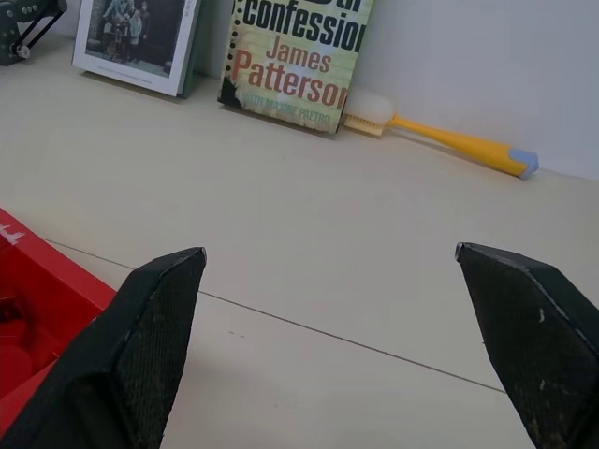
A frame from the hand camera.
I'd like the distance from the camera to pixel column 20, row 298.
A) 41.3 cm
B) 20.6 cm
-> B
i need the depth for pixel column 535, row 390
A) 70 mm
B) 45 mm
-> A
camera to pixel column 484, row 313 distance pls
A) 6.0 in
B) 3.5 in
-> B
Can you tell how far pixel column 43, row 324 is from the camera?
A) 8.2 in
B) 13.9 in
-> A
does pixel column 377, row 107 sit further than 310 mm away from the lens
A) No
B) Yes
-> B
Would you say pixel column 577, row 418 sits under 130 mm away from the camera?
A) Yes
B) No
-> A
